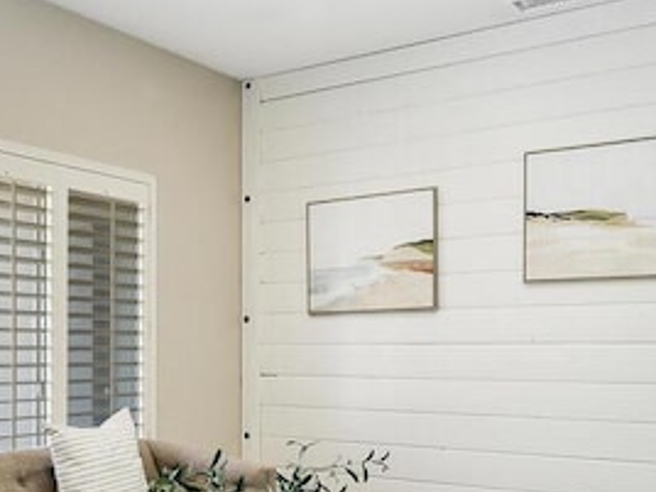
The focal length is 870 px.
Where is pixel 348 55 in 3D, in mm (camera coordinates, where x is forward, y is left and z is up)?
(5012, -110, 1044)

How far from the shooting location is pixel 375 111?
4.95 metres

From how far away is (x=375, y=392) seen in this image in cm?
479

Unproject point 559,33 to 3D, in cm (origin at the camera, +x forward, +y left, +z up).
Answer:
(442, -112, 101)

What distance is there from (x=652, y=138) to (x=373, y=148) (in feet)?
4.85

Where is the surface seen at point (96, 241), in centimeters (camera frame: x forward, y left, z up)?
(440, 117, 2)

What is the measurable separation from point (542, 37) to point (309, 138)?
141 cm

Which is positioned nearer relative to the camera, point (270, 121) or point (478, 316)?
point (478, 316)

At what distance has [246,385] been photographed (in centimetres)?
526

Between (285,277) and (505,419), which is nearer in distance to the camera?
(505,419)

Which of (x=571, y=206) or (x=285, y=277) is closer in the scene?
(x=571, y=206)

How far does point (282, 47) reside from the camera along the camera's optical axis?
192 inches

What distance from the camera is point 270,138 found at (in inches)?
210

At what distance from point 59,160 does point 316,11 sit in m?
1.43

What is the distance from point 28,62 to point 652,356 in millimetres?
3182

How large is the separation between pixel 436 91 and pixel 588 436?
76.5 inches

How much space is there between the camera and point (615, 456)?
4.05m

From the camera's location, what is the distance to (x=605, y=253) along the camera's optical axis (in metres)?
4.16

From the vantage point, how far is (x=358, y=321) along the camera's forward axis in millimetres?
4890

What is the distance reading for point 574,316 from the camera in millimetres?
4225

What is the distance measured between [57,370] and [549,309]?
239 centimetres
